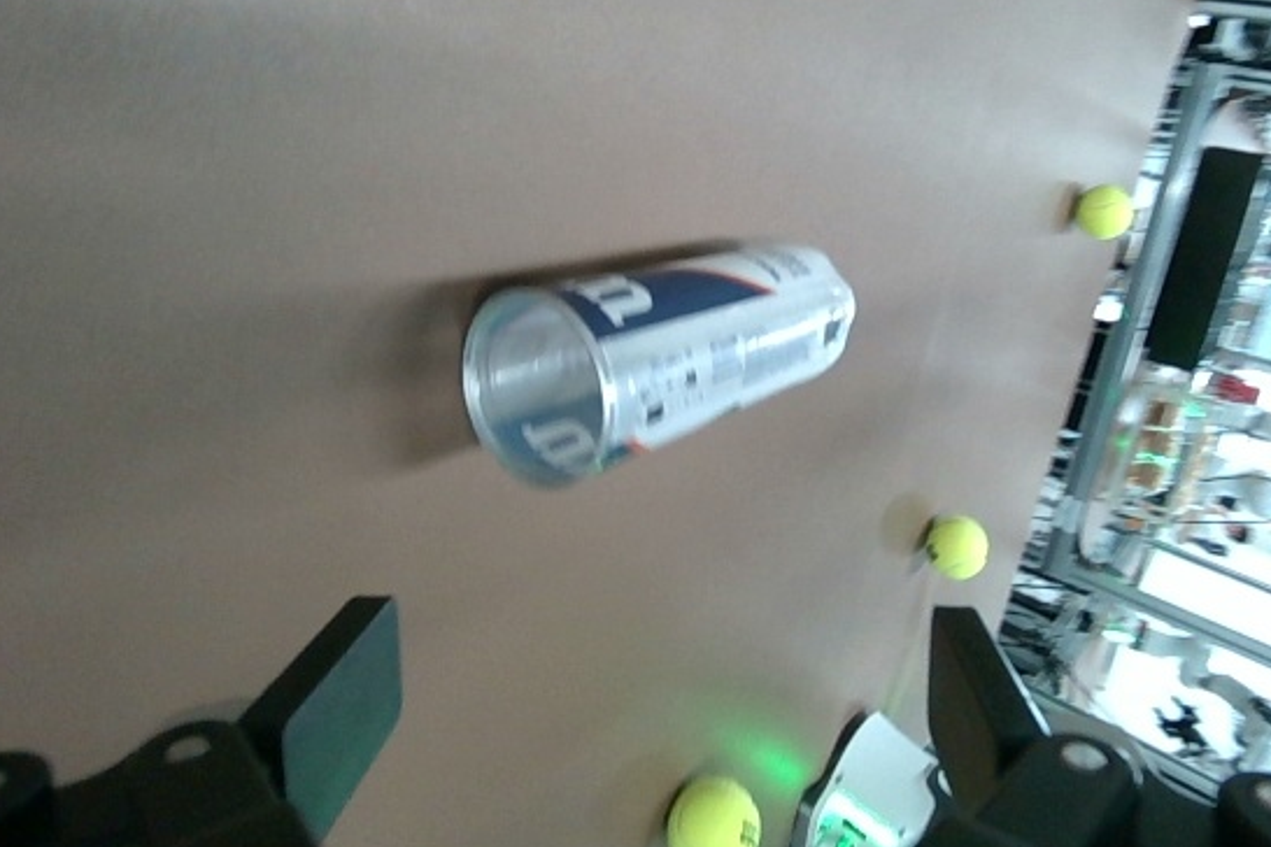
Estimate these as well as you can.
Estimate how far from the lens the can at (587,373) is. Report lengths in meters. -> Around 0.331 meters.
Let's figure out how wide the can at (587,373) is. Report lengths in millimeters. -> The can at (587,373): about 71 millimeters.
